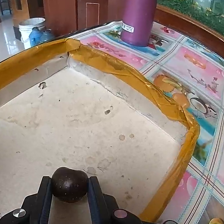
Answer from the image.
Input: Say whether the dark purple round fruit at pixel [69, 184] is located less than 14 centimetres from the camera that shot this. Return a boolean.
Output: True
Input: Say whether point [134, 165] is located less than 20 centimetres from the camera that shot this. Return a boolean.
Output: True
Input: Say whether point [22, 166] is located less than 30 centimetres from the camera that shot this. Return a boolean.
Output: True
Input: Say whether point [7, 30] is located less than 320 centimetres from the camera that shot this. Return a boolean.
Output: True
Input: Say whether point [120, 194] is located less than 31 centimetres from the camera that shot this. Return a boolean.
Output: True
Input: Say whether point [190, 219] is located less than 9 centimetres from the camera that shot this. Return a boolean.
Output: False
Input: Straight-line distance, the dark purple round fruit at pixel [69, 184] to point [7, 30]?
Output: 304.4 centimetres.
